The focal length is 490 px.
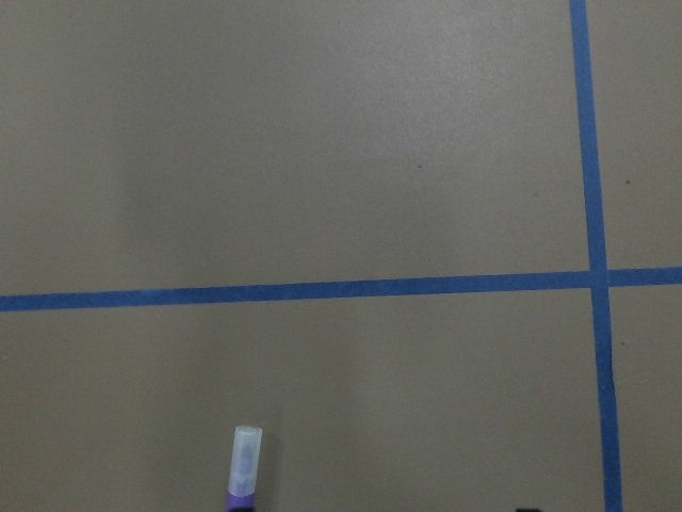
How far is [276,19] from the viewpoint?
0.320 metres

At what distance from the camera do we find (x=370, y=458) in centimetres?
29.1

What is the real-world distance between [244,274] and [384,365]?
3.99 inches

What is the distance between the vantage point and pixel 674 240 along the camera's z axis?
0.294m

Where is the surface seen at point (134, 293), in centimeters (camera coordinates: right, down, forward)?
(-12.7, 2.4, 30.7)

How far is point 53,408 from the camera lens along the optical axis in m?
0.302

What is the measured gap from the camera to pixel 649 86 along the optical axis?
0.304m

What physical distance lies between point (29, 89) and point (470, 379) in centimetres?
33.7

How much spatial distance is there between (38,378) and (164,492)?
0.344ft

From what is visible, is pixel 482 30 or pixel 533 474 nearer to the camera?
pixel 533 474

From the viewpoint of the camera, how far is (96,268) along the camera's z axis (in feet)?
1.014

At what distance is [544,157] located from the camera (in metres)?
0.303

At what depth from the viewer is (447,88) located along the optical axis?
31.0 cm

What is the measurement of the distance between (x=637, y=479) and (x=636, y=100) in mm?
225

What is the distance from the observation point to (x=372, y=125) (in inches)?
12.21

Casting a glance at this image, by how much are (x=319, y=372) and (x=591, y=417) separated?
0.530 ft

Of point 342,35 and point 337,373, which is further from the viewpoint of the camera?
point 342,35

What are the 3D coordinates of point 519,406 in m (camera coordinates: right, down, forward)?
(0.106, 0.089, 0.290)

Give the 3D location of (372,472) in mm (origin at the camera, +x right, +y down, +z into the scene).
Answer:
(19, 127, 290)

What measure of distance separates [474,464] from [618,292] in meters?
0.132
